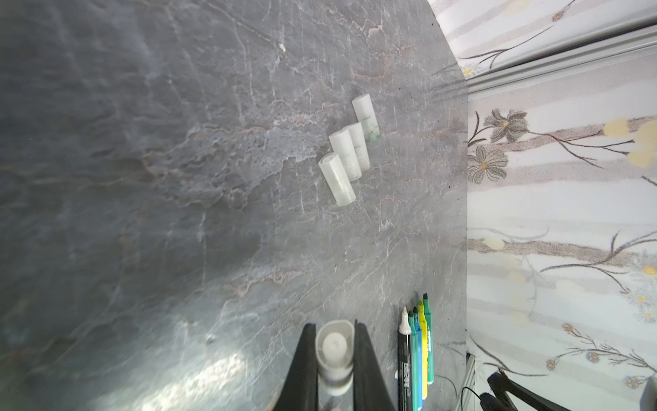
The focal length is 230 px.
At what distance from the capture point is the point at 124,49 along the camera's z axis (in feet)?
0.277

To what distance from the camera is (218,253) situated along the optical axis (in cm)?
11.1

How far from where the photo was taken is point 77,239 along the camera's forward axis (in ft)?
0.249

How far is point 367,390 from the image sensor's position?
62 mm

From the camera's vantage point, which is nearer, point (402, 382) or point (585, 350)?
point (402, 382)

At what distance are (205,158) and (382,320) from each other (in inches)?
8.67

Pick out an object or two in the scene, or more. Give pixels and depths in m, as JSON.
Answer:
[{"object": "table", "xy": [178, 178], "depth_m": 0.098}, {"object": "frosted white pen cap", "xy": [334, 352], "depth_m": 0.078}]

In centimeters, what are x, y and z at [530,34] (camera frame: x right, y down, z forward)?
(41.9, -34.0, 49.3)

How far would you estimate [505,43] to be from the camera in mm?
518

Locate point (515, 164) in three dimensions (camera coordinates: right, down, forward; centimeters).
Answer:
(47.2, -9.4, 60.5)

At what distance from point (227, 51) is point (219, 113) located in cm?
3.0

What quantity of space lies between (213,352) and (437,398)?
45.2 centimetres

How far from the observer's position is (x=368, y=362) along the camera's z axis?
7.1cm

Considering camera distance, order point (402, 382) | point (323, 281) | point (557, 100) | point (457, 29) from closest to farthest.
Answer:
point (323, 281) → point (402, 382) → point (457, 29) → point (557, 100)

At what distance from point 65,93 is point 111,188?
3.0 cm

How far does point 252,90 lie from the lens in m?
0.125

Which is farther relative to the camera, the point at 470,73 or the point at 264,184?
the point at 470,73

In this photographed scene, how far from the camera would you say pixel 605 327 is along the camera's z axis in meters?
0.510
